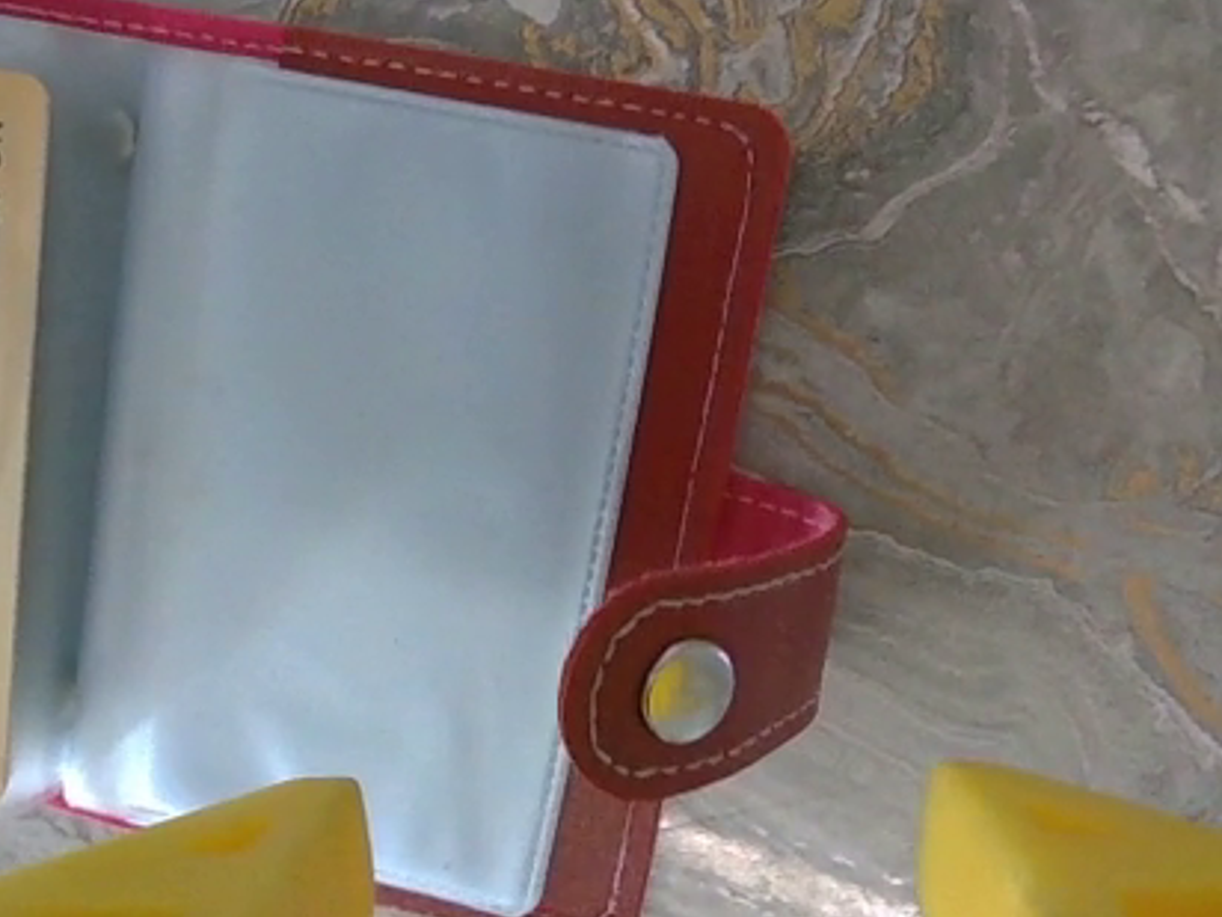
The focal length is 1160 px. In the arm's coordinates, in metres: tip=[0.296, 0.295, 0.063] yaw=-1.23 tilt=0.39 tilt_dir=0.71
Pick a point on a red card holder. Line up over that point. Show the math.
Red card holder: pixel (731, 565)
Going straight down, the gripper lands at: (668, 756)
Offset right in the picture ≈ 0.006 m
Offset up in the picture ≈ 0.017 m
Picture right, in the arm's axes = (cos(yaw), sin(yaw)) = (cos(-1.23), sin(-1.23)) = (0.334, -0.942)
Picture up, in the arm's axes = (-sin(yaw), cos(yaw)) = (0.942, 0.334)
Move = offset right × picture right + offset up × picture up = 0.006 × (0.334, -0.942) + 0.017 × (0.942, 0.334) = (0.018, 0.000) m
Target = tip + move = (0.296, 0.295) + (0.018, 0.000) = (0.314, 0.295) m
Distance to move = √(0.018² + 0.000²) = 0.018 m
Lined up before the move (within 0.02 m)? 0.018 < 0.02, so yes
